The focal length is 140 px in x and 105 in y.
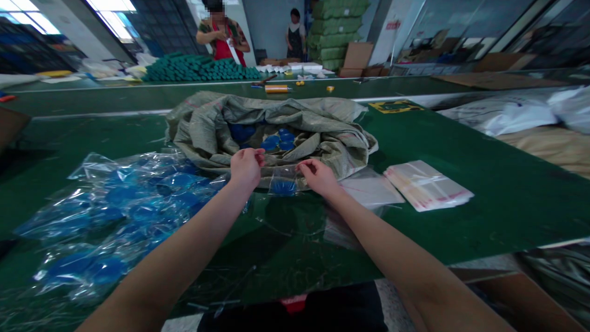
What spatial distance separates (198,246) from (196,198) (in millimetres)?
151

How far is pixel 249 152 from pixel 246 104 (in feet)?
1.465

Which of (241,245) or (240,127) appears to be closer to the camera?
(241,245)

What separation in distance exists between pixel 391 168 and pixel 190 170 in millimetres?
600

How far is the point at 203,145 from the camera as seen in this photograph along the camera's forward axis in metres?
0.447

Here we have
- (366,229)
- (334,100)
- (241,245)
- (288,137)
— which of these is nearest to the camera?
(366,229)

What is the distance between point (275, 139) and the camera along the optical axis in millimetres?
572

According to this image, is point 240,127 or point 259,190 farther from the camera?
point 240,127

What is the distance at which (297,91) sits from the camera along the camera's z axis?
1146mm

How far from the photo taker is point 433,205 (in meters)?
0.325

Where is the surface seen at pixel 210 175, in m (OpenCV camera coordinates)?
(-0.260, 0.039, 0.451)

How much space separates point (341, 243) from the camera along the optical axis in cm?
29.6

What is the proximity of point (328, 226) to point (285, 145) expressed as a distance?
37.1cm

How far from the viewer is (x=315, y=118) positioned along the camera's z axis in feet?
1.693

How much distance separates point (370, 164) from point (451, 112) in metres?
0.945

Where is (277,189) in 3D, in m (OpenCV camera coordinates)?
(-0.047, 0.083, 0.383)

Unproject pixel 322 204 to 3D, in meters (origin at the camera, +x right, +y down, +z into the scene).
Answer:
(0.070, 0.131, 0.369)

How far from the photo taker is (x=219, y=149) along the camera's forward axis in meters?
0.480

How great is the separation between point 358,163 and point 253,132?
0.457 m

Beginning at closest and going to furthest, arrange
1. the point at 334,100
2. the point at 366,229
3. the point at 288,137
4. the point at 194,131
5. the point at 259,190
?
the point at 366,229, the point at 259,190, the point at 194,131, the point at 288,137, the point at 334,100

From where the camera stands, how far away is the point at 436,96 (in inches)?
38.83

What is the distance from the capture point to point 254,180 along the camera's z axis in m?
0.301

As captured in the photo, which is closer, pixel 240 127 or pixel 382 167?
pixel 382 167
